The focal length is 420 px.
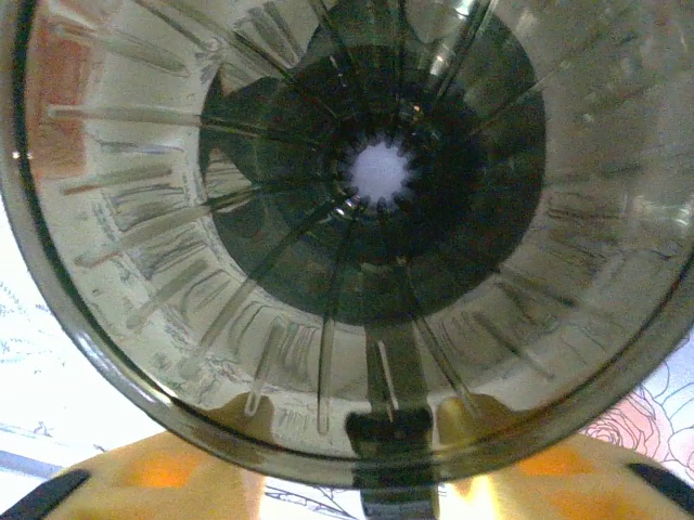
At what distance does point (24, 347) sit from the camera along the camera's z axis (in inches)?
6.38

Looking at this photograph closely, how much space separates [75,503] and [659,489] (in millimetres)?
79

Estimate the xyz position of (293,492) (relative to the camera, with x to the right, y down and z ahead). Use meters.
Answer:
(-0.021, 0.087, 0.157)

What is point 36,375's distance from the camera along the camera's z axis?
16.3 centimetres

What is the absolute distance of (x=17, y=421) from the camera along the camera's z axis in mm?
167

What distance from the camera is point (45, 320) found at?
0.523ft

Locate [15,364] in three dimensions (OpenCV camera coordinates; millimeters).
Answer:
(-131, 41, 163)

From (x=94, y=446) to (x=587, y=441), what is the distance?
0.174 meters

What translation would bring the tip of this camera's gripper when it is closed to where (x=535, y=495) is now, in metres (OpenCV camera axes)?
(0.024, -0.004, -0.037)

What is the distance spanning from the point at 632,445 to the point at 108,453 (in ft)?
0.507

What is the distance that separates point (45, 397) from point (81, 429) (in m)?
0.019

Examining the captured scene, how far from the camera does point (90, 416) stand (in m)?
0.163

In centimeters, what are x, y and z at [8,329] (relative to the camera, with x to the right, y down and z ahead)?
(-13.2, 2.7, 16.2)

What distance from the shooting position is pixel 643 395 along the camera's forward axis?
13.7cm

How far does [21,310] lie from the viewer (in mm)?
160

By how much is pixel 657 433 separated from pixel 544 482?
0.111 meters

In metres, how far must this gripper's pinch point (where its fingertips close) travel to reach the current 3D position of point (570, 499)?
0.046

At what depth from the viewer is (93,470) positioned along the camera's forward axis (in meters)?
0.063

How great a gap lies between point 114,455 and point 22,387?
13.4cm

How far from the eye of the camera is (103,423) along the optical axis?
16.2cm
